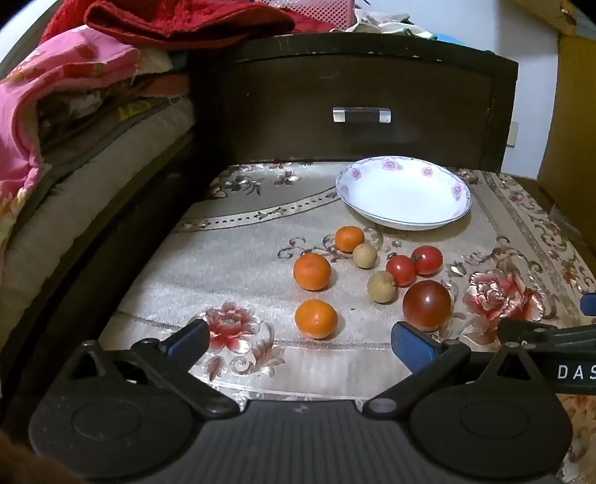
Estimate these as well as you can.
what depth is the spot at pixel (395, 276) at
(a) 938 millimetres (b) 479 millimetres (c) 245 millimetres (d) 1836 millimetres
c
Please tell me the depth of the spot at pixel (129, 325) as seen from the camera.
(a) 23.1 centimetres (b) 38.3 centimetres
a
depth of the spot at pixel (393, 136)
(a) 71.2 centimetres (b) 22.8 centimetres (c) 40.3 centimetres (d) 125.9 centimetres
c
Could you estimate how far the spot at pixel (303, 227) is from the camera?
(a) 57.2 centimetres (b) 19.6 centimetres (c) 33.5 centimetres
c
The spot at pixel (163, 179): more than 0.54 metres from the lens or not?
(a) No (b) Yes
a
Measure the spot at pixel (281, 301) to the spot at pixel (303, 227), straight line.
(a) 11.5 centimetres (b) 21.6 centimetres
a
